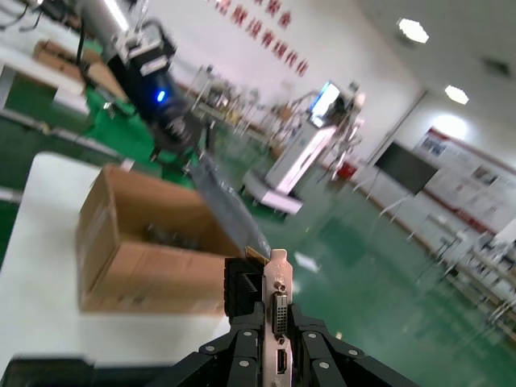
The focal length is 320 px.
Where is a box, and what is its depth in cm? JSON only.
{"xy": [131, 274], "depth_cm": 52.7}
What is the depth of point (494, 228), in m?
6.133
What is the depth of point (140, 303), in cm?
57.3
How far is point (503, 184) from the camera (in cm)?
621.7
